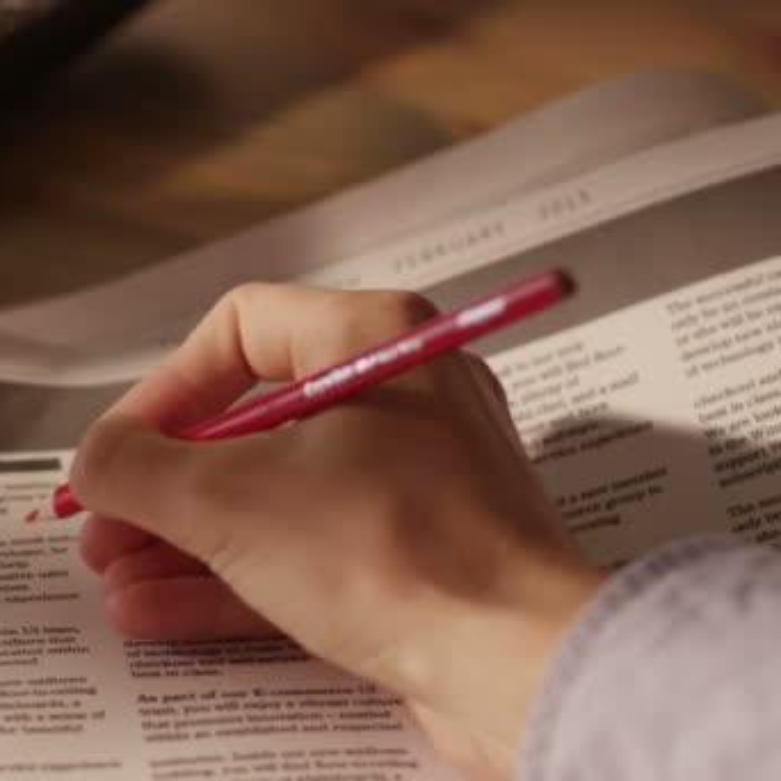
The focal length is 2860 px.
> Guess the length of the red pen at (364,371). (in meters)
around 0.135 meters
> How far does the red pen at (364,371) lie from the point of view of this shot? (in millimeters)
around 657 millimeters
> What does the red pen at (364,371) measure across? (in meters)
around 0.007 meters
